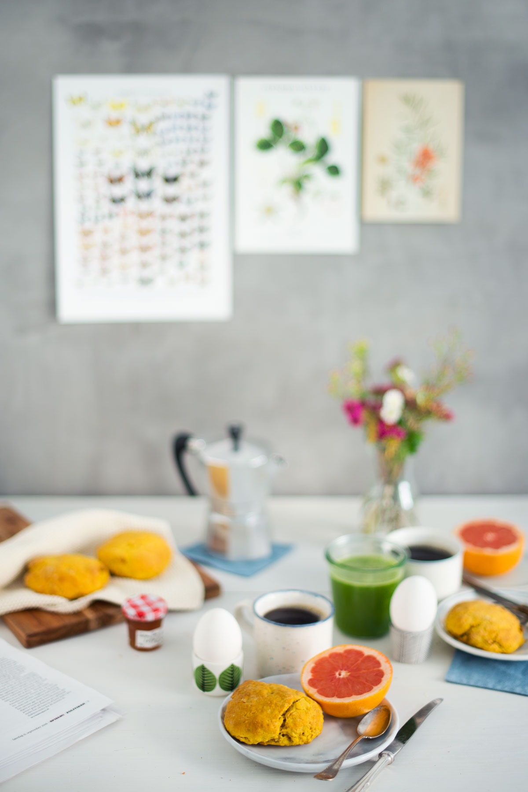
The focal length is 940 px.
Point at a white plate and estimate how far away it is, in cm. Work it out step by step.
Position in the image: (318, 745)
Endpoints: (226, 739), (391, 741)
Size in pixels = sqrt((391 - 226)^2 + (741 - 739)^2) = 165 px
Real size: about 15.3 cm
Depth = focal length * real size / size in pixels = 940 * 15.3 / 165 = 87.2 cm
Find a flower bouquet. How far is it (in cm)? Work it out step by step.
Position in the image: (397, 420)
Endpoints: (373, 531), (438, 339)
Size in pixels = sqrt((438 - 373)^2 + (531 - 339)^2) = 203 px
Real size: about 28.3 cm
Depth = focal length * real size / size in pixels = 940 * 28.3 / 203 = 131.0 cm
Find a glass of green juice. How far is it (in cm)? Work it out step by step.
Position in the image: (364, 582)
Endpoints: (361, 637), (366, 535)
Size in pixels = sqrt((366 - 361)^2 + (637 - 535)^2) = 102 px
Real size: about 11.7 cm
Depth = focal length * real size / size in pixels = 940 * 11.7 / 102 = 107.8 cm
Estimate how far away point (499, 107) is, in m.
1.529
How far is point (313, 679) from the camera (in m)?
0.930
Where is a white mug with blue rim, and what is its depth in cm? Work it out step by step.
Position in the image: (287, 629)
Endpoints: (253, 637), (332, 617)
Size in pixels = sqrt((332 - 253)^2 + (637 - 617)^2) = 81 px
Real size: about 8.6 cm
Depth = focal length * real size / size in pixels = 940 * 8.6 / 81 = 99.8 cm
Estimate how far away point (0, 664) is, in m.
1.001
